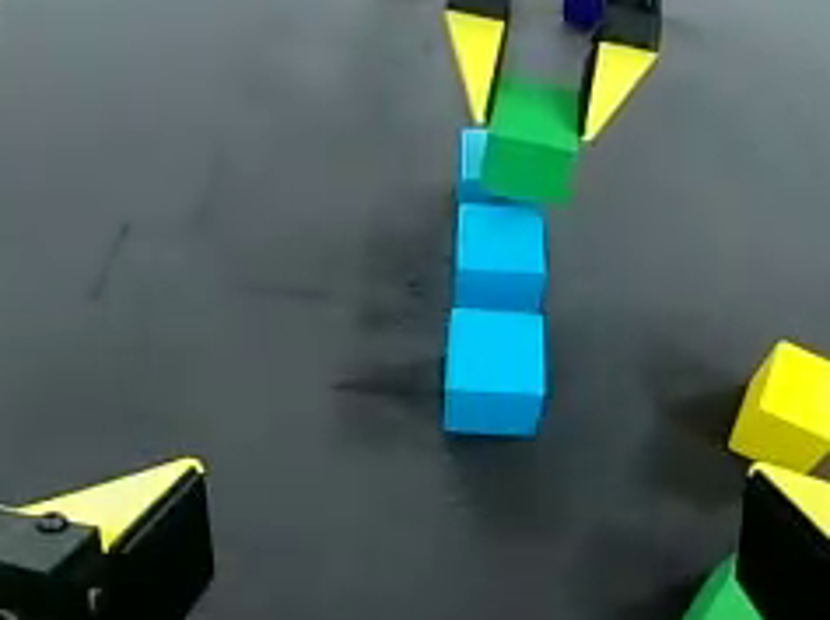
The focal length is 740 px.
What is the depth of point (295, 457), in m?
0.225
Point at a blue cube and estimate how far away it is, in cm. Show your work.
Location: (495, 348)
Endpoints: (495, 313), (495, 432)
Apparent size = 432 - 313 = 119 px
Real size ≈ 3.8 cm
Depth = focal length · real size / apparent size = 740 · 3.8 / 119 = 23.6 cm
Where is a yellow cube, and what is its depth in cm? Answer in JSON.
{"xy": [800, 390], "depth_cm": 22.0}
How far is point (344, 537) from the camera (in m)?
0.208
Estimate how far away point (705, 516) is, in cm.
21.9
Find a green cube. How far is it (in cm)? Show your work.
Location: (534, 117)
Endpoints: (524, 202), (542, 84)
Apparent size = √((542 - 524)² + (202 - 84)²) = 119 px
Real size ≈ 4.2 cm
Depth = focal length · real size / apparent size = 740 · 4.2 / 119 = 26.1 cm
